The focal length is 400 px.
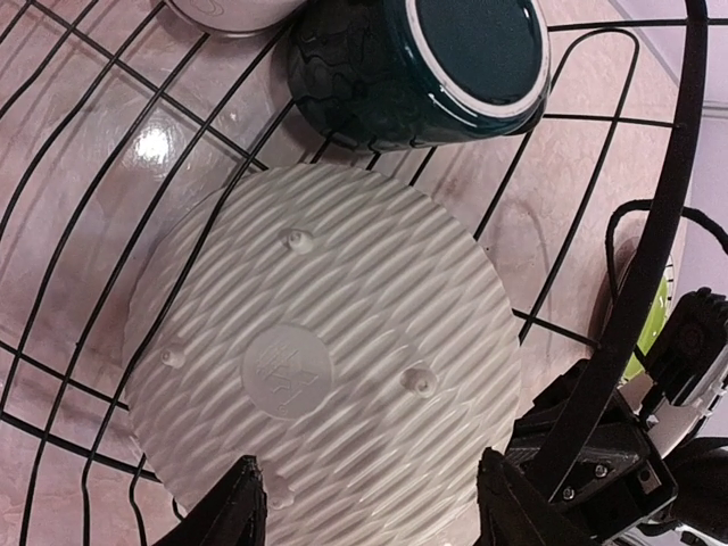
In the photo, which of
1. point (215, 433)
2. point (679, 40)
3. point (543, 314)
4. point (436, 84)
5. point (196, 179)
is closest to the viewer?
point (436, 84)

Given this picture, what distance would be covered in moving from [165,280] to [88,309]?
0.164 ft

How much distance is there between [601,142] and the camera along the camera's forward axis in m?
0.360

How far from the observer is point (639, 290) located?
130 mm

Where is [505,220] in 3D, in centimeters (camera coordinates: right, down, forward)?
(10.9, -4.2, 29.9)

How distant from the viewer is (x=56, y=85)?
13.2cm

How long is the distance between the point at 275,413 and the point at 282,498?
0.035 m

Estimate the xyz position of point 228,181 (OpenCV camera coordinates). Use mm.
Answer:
(-68, -46, 189)

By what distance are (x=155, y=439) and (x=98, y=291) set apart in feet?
0.249

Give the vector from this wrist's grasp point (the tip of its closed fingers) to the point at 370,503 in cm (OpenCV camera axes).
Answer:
(0.1, 3.5, 3.9)

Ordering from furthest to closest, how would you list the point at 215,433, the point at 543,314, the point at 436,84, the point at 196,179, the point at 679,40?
1. the point at 679,40
2. the point at 543,314
3. the point at 196,179
4. the point at 215,433
5. the point at 436,84

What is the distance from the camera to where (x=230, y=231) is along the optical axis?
16.0cm

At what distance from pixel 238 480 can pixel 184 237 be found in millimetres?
120

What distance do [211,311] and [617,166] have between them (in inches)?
17.54

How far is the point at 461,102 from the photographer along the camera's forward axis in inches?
4.49

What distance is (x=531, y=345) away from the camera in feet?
1.177

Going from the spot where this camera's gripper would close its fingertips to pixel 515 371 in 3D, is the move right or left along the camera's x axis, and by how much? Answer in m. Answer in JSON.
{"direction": "right", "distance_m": 0.058}

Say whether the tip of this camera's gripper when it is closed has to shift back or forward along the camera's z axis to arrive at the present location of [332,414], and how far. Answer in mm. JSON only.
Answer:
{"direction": "forward", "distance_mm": 45}

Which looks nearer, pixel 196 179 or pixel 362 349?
pixel 362 349

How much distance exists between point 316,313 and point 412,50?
95 millimetres

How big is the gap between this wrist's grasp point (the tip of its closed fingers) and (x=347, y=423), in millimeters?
46

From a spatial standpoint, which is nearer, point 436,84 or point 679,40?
point 436,84

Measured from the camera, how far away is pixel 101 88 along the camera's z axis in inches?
5.70

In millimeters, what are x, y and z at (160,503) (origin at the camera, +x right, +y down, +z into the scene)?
(-128, 144, 202)

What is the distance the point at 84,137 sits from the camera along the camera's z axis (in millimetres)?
147

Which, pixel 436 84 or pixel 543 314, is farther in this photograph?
pixel 543 314

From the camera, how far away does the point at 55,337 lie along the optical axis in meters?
0.157
